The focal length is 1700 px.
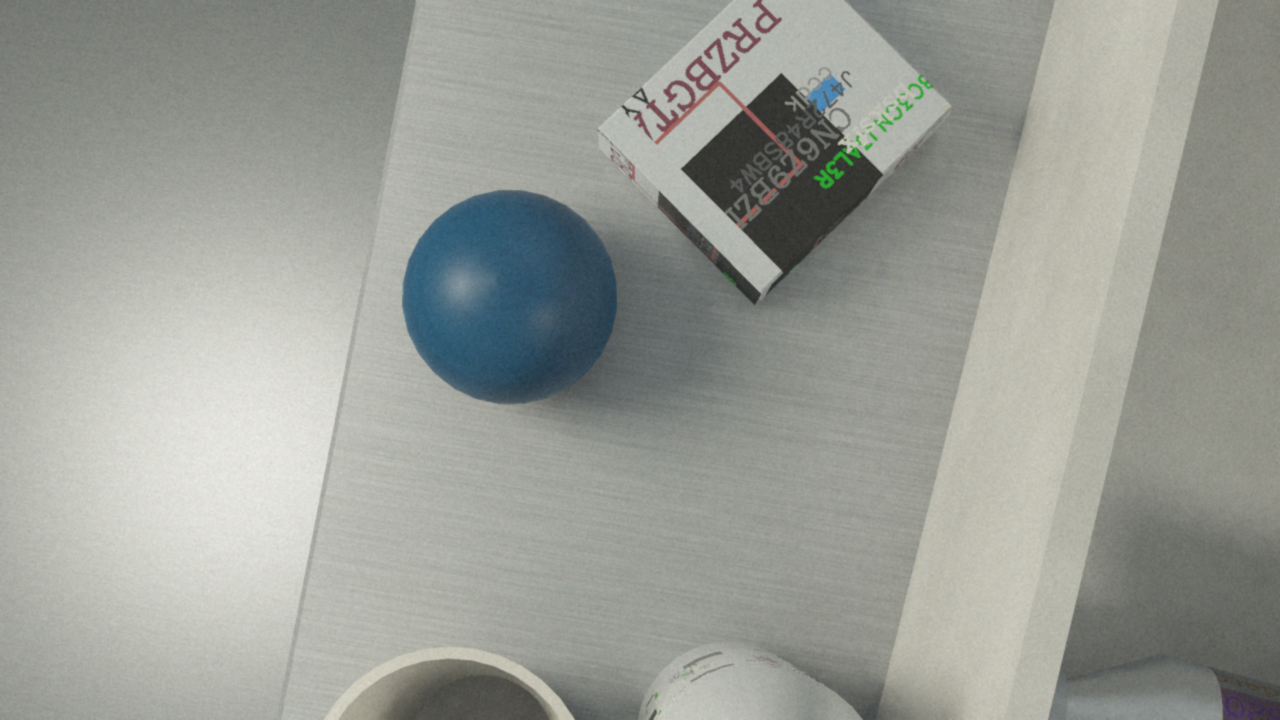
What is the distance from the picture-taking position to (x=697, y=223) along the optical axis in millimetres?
538

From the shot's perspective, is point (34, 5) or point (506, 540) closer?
point (506, 540)

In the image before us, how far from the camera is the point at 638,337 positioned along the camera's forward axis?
561mm

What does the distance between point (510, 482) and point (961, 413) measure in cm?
14.7

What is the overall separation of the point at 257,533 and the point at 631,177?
76.0 cm

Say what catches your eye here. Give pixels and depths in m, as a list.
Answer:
- box (772,132): 0.541 m

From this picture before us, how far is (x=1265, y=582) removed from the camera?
0.55 meters

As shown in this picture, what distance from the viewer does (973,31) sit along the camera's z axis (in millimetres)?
575

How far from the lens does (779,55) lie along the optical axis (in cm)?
54.4

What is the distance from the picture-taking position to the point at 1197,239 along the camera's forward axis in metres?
0.56

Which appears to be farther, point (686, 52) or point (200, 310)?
point (200, 310)

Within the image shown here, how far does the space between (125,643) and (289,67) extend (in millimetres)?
443

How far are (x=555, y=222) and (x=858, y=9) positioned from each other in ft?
0.47

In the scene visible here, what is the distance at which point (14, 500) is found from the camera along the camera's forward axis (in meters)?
1.25

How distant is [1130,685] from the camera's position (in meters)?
0.51

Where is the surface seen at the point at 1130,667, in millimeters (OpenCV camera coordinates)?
(148, 93, 514)

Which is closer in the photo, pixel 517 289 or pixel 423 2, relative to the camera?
pixel 517 289

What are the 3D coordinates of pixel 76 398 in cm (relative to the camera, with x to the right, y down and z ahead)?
(-41.6, 2.8, 125.5)
